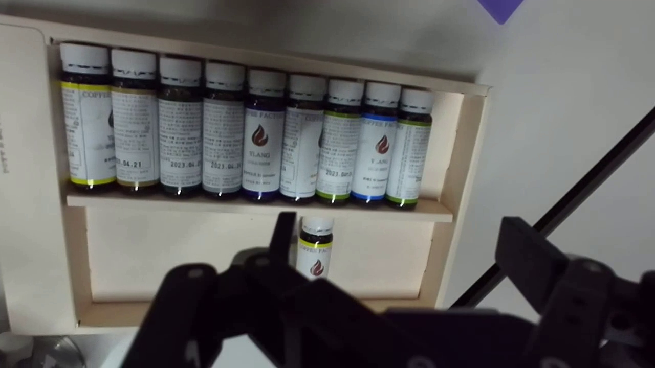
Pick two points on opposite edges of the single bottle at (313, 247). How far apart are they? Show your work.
Real size ≈ 2.3 cm
Edges: (297, 245), (331, 250)
Apparent size = √((331 - 297)² + (250 - 245)²) = 34 px
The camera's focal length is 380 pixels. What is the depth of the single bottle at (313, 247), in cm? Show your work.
Distance from the camera = focal length × real size / apparent size = 380 × 2.3 / 34 = 25.7 cm
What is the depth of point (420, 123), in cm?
23.5
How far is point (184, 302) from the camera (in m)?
0.10
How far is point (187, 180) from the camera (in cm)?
22.2
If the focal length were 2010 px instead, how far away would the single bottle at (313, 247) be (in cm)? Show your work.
Distance from the camera = focal length × real size / apparent size = 2010 × 2.3 / 34 = 136.0 cm
